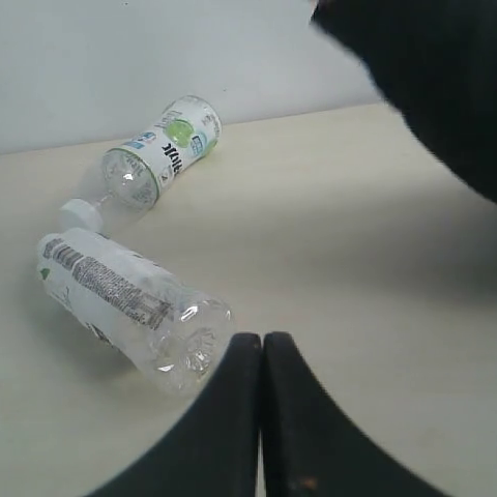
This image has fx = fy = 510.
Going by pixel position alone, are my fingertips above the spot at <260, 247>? no
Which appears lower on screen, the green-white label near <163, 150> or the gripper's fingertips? the gripper's fingertips
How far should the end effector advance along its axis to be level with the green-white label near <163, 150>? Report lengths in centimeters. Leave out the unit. 41.9
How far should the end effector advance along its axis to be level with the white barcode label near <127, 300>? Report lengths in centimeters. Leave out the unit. 18.0
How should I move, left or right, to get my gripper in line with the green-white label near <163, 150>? left
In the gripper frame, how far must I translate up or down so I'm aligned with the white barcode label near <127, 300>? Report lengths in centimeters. down 8.0
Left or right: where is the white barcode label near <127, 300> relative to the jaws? left
